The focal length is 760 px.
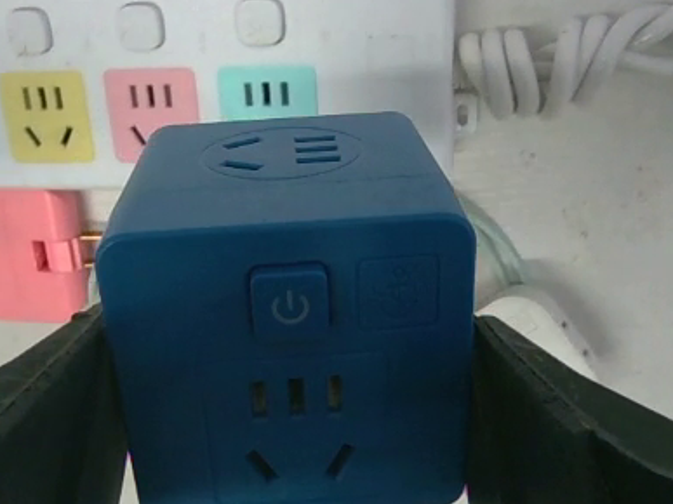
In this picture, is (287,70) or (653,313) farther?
(653,313)

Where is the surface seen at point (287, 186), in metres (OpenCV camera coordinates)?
(-0.008, -0.011, 0.125)

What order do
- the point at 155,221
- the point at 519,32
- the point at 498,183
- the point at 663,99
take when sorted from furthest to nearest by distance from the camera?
the point at 498,183, the point at 663,99, the point at 519,32, the point at 155,221

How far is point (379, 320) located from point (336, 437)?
2.3 centimetres

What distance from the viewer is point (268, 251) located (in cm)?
11.3

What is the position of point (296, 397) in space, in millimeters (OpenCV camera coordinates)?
(-7, 24, 124)

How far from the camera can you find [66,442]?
4.01 inches

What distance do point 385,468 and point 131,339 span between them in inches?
1.92

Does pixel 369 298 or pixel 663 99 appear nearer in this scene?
pixel 369 298

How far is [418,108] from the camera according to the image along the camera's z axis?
0.808ft

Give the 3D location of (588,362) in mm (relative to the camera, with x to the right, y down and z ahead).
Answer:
(95, 41, 289)

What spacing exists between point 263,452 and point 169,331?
0.091 feet

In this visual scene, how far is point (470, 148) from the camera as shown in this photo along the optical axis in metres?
0.281

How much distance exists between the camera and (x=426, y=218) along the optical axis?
4.47 inches

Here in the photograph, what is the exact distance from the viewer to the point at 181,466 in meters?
0.129

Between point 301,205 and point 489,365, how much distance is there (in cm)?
3.8

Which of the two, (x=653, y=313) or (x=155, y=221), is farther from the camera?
(x=653, y=313)

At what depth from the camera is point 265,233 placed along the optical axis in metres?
0.112

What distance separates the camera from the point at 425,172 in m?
0.130

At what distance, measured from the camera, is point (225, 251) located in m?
0.113

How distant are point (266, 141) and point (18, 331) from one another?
25.1 centimetres

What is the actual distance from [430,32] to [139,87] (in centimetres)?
10.1

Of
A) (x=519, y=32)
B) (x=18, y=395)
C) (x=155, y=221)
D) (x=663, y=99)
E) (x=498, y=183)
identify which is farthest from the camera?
(x=498, y=183)
